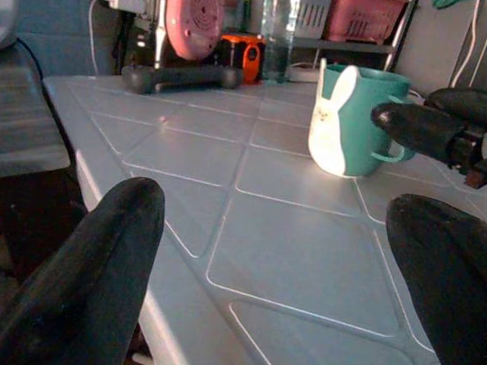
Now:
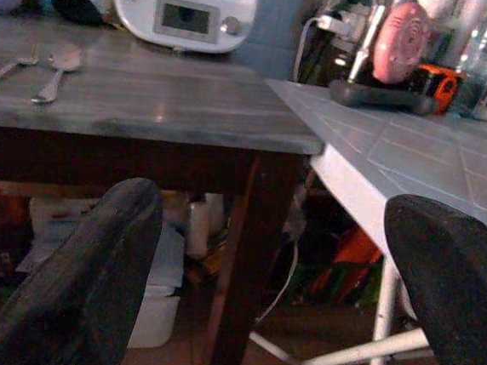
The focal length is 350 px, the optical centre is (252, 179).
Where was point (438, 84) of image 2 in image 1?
[242, 53]
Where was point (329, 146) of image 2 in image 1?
[77, 155]
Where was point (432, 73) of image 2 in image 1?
[233, 43]
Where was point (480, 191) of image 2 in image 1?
[252, 169]
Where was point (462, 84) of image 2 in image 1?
[267, 50]
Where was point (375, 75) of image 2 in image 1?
[177, 53]
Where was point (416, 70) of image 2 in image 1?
[219, 41]
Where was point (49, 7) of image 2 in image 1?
out of view
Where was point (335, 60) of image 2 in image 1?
[138, 43]
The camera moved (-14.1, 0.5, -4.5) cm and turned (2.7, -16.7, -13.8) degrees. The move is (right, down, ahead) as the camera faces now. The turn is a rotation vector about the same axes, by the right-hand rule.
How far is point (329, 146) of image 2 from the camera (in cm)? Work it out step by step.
Same point in image 1: (77, 155)
Lens distortion: small
Corrected for the turn = (77, 155) rotated by (-2.7, 16.7, 13.8) degrees = (198, 147)
Shift in x = 198 − 329 = -131 px
Pixels from centre = 198 − 252 = -54 px
Depth = (focal length × move right − pixels from centre × move ahead) / shift = (350 × (-14.1) − (-54) × (-4.5)) / (-131) = (-4935 − 243) / (-131) = -5178 / (-131) = 39.5 cm
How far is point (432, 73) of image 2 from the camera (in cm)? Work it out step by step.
Same point in image 1: (233, 43)
Lens distortion: small
Corrected for the turn = (233, 43) rotated by (-2.7, 16.7, 13.8) degrees = (367, 68)
Shift in x = 367 − 432 = -65 px
Pixels from centre = 367 − 252 = 115 px
Depth = (focal length × move right − pixels from centre × move ahead) / shift = (350 × (-14.1) − 115 × (-4.5)) / (-65) = (-4935 − (-517.5)) / (-65) = -4417.5 / (-65) = 68.0 cm
